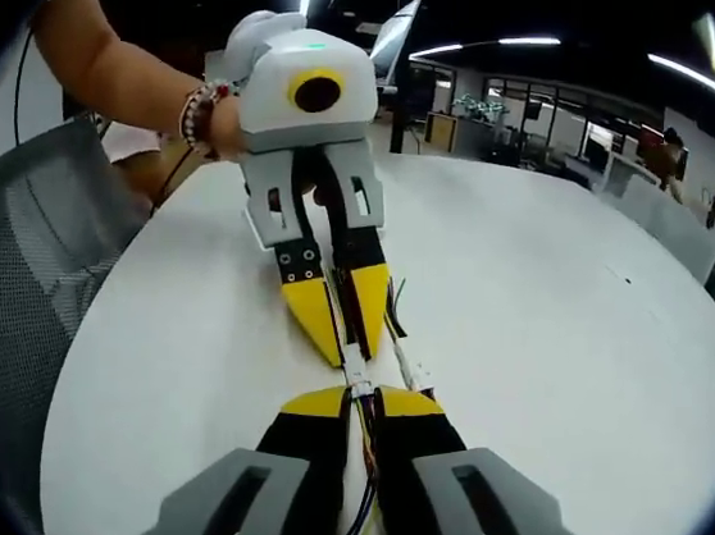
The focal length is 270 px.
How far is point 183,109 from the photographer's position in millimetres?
161

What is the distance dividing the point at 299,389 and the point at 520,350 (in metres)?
0.139

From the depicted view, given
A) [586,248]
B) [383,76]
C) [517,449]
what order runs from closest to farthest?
[517,449] < [586,248] < [383,76]

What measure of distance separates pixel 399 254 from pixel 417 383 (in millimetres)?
129

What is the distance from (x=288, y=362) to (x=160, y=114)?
238 millimetres

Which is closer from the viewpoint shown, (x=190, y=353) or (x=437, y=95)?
(x=190, y=353)

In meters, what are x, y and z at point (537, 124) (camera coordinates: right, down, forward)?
(3.242, -2.579, 3.584)

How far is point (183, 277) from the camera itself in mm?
186

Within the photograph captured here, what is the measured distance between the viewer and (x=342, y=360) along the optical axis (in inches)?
5.26

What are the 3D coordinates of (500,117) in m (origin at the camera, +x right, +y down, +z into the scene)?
(2.668, -2.813, 3.982)

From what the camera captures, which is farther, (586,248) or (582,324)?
(586,248)

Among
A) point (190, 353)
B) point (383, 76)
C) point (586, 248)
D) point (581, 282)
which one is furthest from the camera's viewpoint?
point (383, 76)

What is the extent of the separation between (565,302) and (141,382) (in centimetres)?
32.4

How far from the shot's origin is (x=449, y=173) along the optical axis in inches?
19.13

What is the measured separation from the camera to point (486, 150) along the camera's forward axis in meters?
4.094

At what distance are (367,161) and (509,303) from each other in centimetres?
14.8

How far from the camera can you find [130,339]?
129mm

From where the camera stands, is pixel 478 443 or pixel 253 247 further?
pixel 253 247

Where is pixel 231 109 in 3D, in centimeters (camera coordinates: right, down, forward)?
(-9.0, -11.4, 15.6)

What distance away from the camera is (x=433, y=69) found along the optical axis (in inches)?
166.33

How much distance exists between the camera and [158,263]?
0.651ft

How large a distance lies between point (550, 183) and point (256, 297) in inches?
31.27

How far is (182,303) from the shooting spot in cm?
16.3
